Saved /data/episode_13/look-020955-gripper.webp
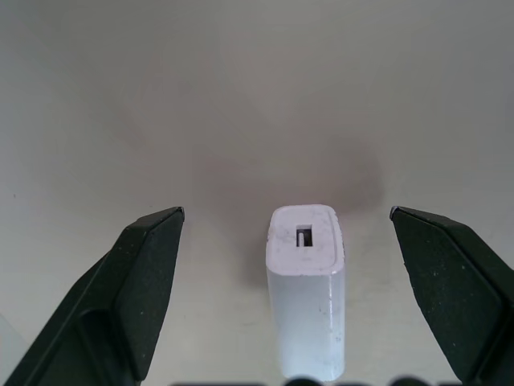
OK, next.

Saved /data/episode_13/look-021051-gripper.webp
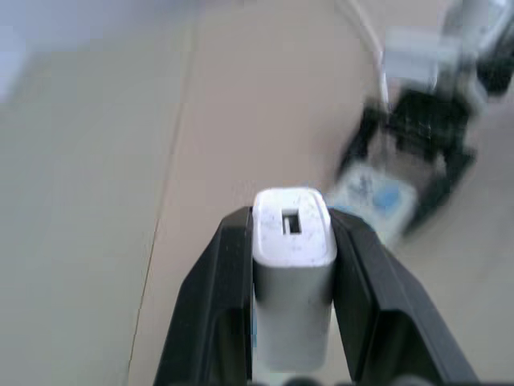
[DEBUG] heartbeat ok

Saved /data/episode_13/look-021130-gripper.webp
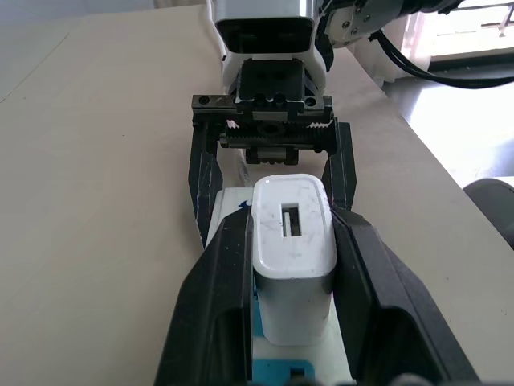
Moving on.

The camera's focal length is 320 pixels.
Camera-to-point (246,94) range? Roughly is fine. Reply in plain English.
About 14 centimetres from the camera.
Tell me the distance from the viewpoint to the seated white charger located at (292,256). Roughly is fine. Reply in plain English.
I'd say 8 centimetres.
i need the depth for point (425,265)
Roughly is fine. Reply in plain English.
Its depth is about 15 centimetres.
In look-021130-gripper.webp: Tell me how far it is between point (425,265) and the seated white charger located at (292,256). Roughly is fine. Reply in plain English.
Best guess: 10 centimetres.
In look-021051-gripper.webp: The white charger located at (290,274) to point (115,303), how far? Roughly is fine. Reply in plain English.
Roughly 27 centimetres.
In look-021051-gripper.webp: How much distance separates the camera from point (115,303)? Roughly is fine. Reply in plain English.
It's about 29 centimetres away.
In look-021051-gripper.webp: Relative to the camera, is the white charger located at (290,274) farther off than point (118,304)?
No.
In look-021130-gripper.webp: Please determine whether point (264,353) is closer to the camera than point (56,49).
Yes.
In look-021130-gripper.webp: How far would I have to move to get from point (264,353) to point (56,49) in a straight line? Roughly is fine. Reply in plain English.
Roughly 43 centimetres.
